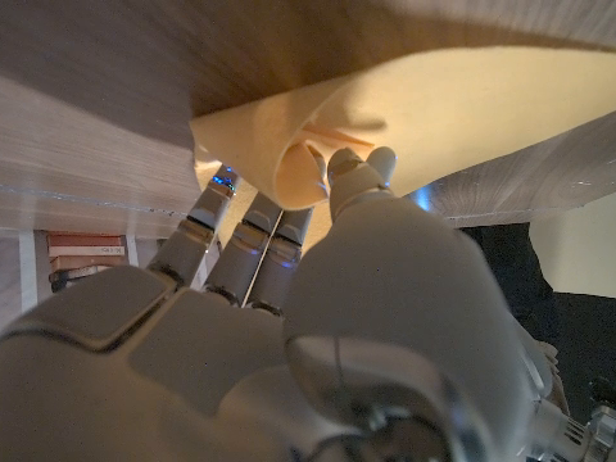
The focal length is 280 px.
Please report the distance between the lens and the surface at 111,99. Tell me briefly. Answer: In this image, the depth of the surface at 111,99 is roughly 104 mm.
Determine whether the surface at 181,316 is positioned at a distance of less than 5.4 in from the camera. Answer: Yes
